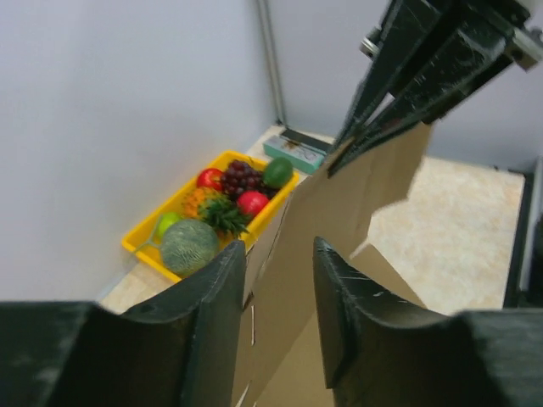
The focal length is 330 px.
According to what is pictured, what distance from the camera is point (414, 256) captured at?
0.664m

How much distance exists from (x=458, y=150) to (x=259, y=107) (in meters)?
0.582

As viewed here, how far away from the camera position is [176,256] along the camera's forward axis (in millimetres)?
630

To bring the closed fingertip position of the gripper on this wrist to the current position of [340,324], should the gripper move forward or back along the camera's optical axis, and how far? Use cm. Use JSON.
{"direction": "back", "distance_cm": 6.3}

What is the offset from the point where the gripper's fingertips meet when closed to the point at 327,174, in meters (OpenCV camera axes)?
(0.036, -0.040, 0.084)

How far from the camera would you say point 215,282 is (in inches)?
3.68

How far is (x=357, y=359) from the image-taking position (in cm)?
6.9

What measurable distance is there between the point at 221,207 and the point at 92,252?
0.916 feet

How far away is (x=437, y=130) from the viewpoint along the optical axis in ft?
2.873

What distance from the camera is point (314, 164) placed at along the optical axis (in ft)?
2.800

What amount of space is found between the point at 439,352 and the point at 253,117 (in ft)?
3.355

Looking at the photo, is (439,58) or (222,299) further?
(439,58)

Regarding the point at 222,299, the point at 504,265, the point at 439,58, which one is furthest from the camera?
the point at 504,265

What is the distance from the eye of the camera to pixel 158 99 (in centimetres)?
71.7

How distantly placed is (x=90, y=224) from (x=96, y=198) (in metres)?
0.053

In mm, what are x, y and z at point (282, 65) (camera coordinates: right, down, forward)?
(19, -417, 995)

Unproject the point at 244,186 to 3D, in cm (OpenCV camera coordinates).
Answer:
(-7.2, -4.2, 77.2)

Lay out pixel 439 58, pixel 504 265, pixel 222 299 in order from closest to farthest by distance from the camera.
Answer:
pixel 222 299, pixel 439 58, pixel 504 265

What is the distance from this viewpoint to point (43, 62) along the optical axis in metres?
0.520

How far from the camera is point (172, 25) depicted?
0.695m

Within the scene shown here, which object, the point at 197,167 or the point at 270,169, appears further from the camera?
the point at 197,167

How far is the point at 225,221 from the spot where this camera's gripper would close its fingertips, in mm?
564

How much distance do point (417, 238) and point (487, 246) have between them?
130 millimetres

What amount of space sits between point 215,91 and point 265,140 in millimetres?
244

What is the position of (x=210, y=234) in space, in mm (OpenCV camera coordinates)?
(-131, 61, 668)

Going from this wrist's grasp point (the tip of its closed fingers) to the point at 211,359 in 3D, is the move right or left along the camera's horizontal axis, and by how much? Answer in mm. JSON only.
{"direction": "left", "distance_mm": 18}

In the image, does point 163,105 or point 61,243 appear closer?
point 61,243
